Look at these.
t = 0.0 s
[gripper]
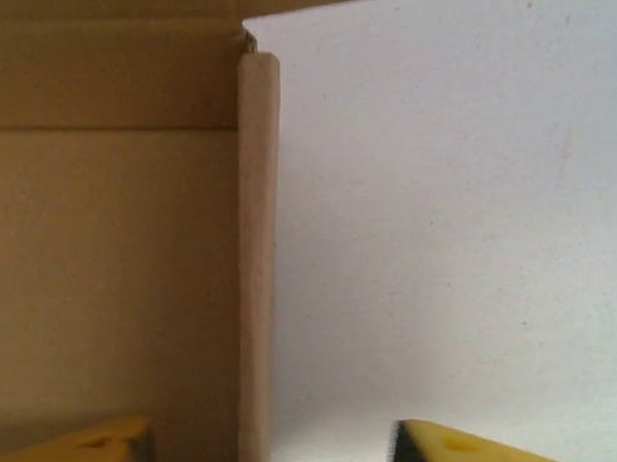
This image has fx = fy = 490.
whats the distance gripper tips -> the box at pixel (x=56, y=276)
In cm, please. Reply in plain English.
Measured from the fingertips, the box at pixel (x=56, y=276) is 6.8cm away.

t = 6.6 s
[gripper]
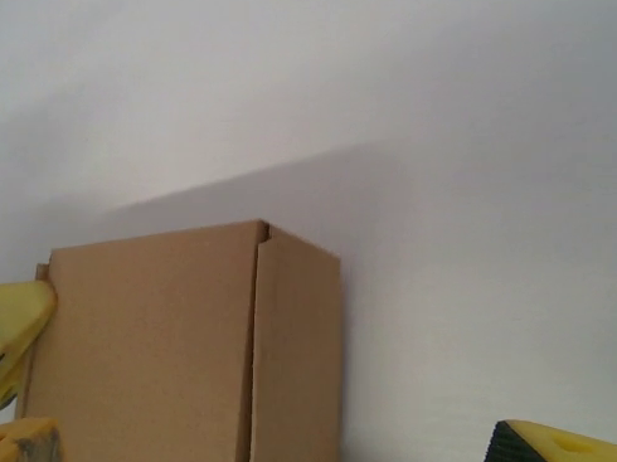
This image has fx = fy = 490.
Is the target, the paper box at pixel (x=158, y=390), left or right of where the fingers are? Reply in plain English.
For alignment with the paper box at pixel (x=158, y=390), the direction of travel is left.

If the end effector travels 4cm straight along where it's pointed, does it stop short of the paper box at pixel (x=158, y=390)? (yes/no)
yes

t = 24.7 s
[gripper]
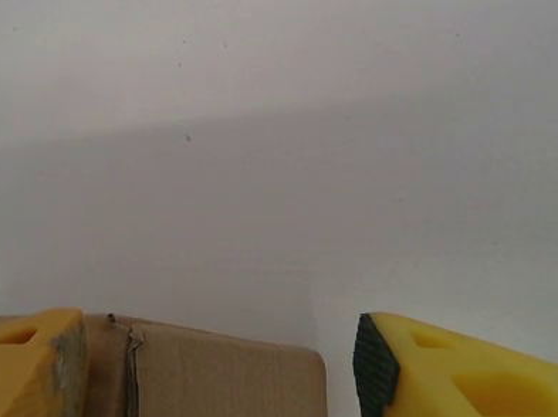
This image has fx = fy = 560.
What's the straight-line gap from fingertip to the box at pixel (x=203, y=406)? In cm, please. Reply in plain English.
The straight-line distance between the gripper tips and the box at pixel (x=203, y=406) is 2.9cm.

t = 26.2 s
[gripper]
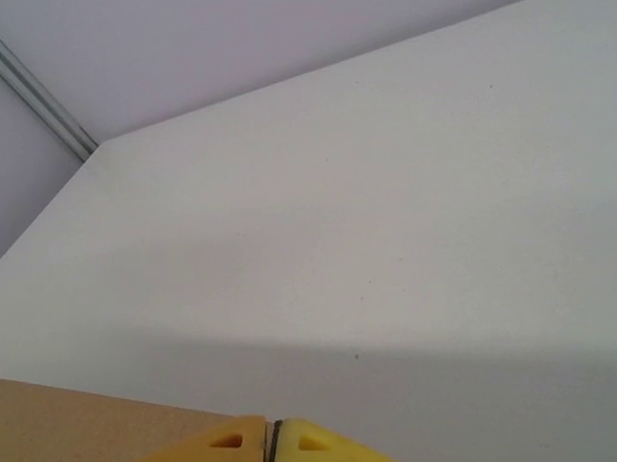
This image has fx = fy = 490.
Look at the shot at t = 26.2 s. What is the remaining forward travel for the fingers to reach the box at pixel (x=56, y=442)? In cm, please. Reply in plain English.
The remaining forward travel before the fingers are even with the box at pixel (x=56, y=442) is 4.3cm.

